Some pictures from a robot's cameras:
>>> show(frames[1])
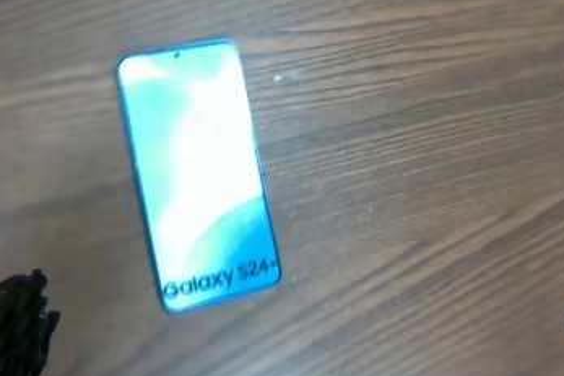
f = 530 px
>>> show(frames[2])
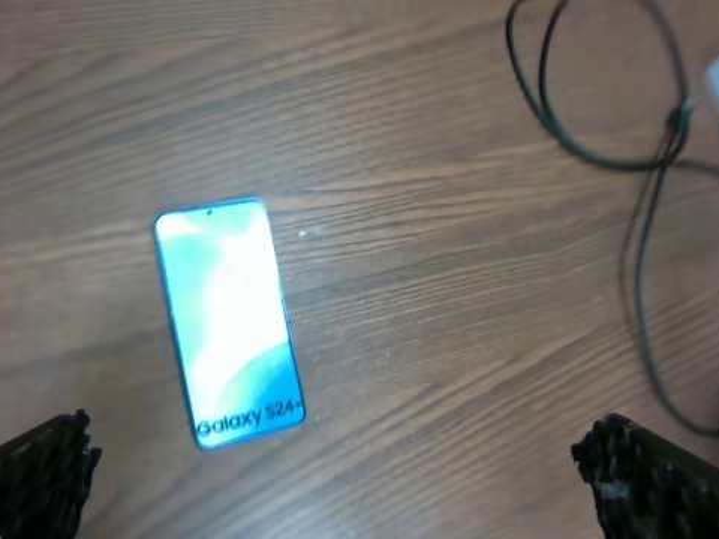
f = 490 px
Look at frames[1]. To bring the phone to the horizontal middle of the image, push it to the right.
